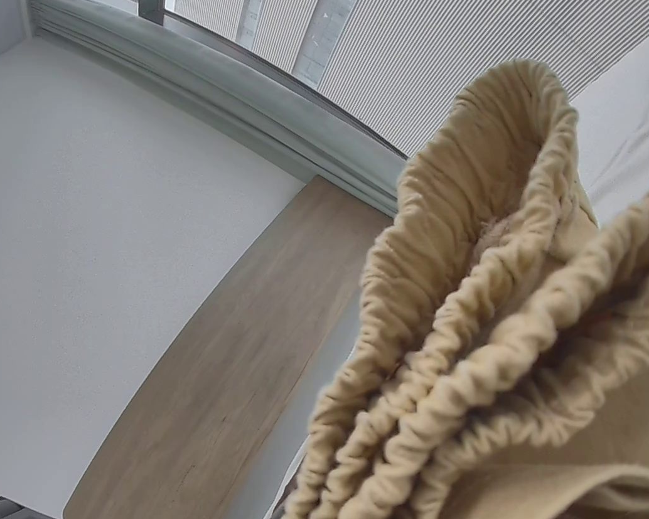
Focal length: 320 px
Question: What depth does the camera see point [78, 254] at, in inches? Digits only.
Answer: 38.1

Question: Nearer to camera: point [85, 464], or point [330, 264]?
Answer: point [85, 464]

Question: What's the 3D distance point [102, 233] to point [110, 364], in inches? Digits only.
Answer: 17.9

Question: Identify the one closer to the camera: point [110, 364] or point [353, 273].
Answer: point [110, 364]

